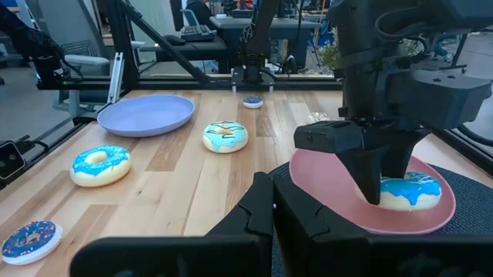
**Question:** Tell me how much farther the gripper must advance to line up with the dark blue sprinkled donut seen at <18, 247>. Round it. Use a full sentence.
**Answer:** The approach-axis offset between the TCP and the dark blue sprinkled donut seen at <18, 247> is 4 in.

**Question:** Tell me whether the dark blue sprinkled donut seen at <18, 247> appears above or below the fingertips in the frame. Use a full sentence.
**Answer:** The dark blue sprinkled donut seen at <18, 247> appears below the fingertips in the frame.

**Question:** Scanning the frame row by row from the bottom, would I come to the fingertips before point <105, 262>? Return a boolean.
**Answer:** False.

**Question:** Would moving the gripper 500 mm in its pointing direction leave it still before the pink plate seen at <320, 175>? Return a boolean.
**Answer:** False

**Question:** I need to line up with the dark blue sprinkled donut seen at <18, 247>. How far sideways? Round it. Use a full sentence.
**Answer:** Lining my fingers up with the dark blue sprinkled donut seen at <18, 247> takes a sideways move of 9 in left.

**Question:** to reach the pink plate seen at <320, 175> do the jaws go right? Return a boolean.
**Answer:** True

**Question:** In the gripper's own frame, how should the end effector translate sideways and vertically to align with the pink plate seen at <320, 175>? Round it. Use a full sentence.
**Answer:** In the gripper's frame, pointing the fingers straight at the pink plate seen at <320, 175> calls for a shift of 4 in right and 5 in down.

